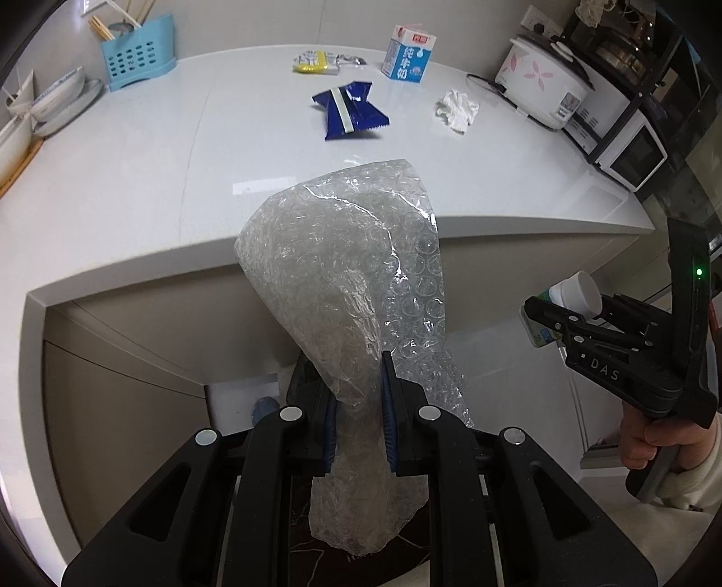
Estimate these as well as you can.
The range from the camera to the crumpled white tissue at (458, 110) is 13.1 inches.
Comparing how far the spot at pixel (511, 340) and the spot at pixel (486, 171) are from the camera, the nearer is the spot at pixel (486, 171).
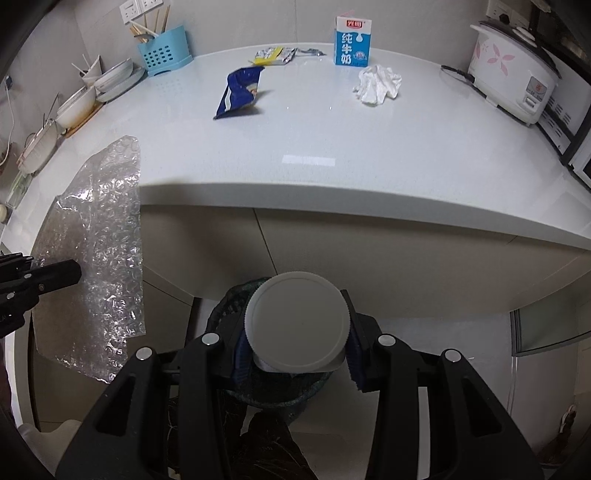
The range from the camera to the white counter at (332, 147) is 8.4 inches.
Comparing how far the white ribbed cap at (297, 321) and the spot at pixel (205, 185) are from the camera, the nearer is the white ribbed cap at (297, 321).
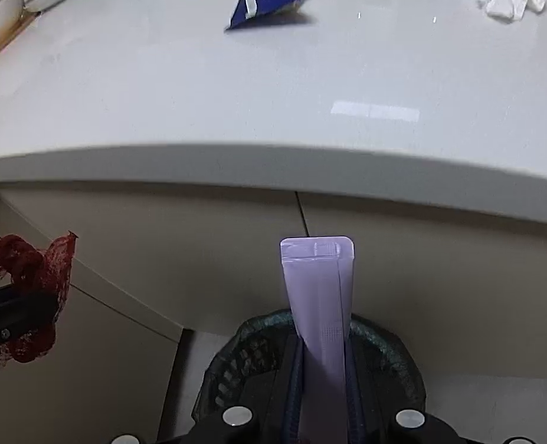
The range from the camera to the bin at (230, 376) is 18.2 inches.
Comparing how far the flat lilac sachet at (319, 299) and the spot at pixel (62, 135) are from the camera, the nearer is the flat lilac sachet at (319, 299).
